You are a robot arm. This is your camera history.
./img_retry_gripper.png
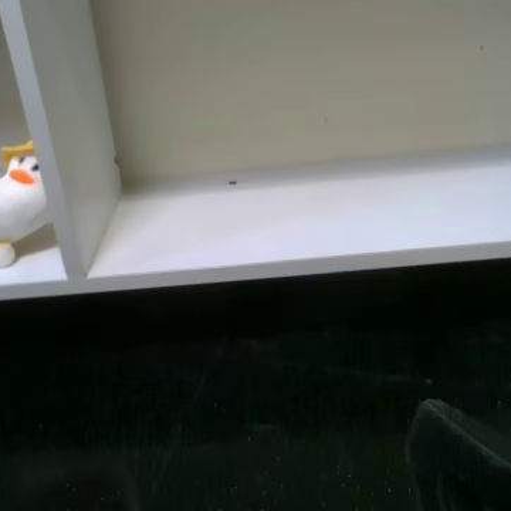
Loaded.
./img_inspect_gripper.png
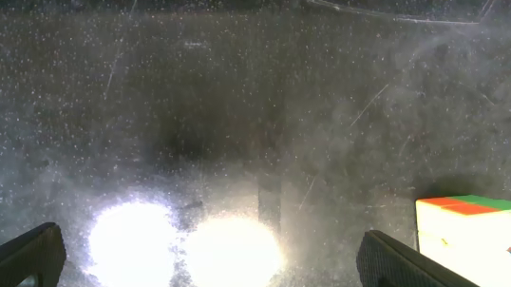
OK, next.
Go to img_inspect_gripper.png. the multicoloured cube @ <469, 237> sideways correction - right by 0.168 meters
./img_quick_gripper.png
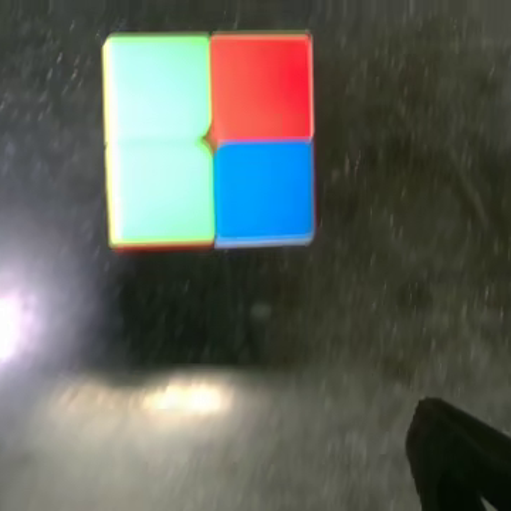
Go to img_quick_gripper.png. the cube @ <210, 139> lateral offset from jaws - right by 0.004 meters
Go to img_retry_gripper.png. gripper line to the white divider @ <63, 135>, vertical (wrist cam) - up by 0.004 meters
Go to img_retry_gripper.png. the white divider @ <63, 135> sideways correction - left by 0.083 meters
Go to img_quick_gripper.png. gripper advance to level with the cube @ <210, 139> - 0.037 meters
